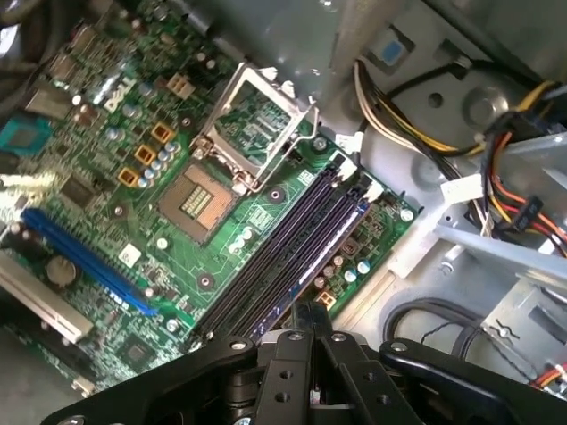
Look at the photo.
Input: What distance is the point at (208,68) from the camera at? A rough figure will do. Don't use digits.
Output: two hundred nineteen millimetres
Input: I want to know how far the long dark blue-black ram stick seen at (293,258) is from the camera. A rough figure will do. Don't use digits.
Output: two hundred twenty-seven millimetres
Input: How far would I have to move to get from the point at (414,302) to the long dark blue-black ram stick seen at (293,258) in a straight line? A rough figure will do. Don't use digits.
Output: ninety millimetres
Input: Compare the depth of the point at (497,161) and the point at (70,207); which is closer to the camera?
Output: the point at (497,161)
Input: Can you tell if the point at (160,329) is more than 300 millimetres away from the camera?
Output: no
